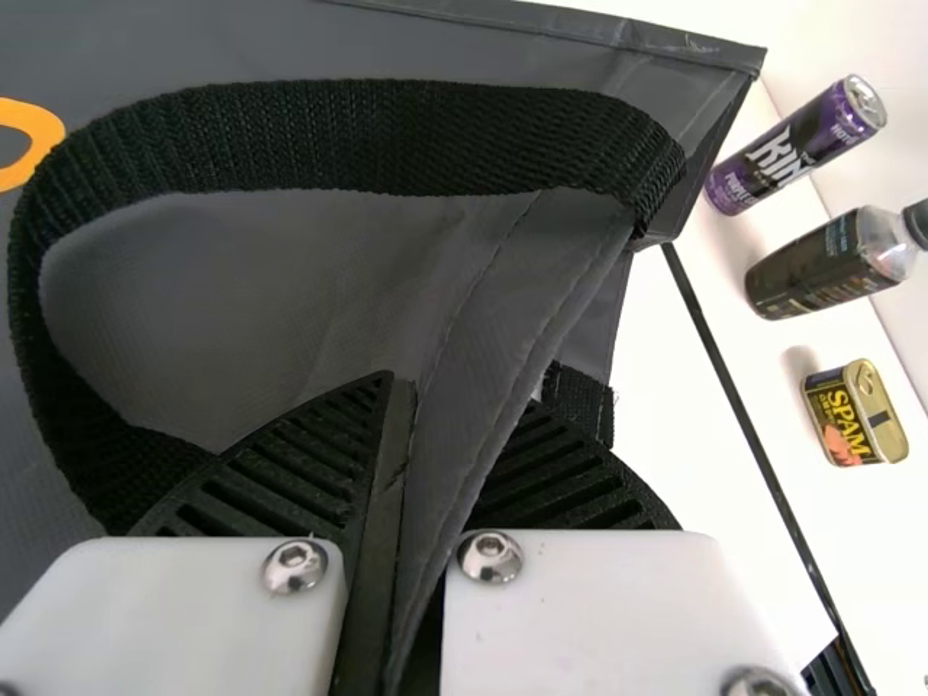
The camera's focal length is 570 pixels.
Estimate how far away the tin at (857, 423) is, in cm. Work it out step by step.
True span ≈ 9.2 cm
Edges: (836, 368), (872, 463)
Span in the image = √((872 − 836)² + (463 − 368)²) = 102 px
Depth = focal length × true span / span in the image = 570 × 9.2 / 102 = 51.4 cm
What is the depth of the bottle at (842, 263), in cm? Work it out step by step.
True span ≈ 7.2 cm
Edges: (828, 222), (854, 298)
Span in the image = √((854 − 828)² + (298 − 222)²) = 80 px
Depth = focal length × true span / span in the image = 570 × 7.2 / 80 = 51.3 cm
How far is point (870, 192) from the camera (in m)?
0.653
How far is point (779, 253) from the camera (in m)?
0.557
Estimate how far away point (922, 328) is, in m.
0.652
